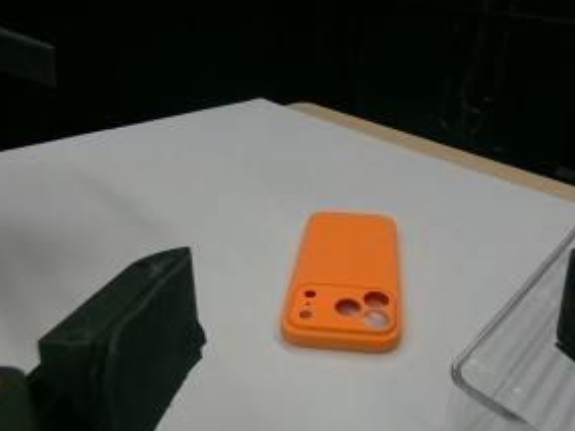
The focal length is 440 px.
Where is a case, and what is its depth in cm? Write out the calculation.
Pixel: (347, 282)
Edges: (293, 277), (400, 286)
Apparent size = sqrt((400 - 293)^2 + (286 - 277)^2) = 107 px
True size ≈ 7.4 cm
Distance = focal length * true size / apparent size = 440 * 7.4 / 107 = 30.4 cm
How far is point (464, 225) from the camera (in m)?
0.398
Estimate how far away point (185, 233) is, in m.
0.370
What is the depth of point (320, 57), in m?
1.439
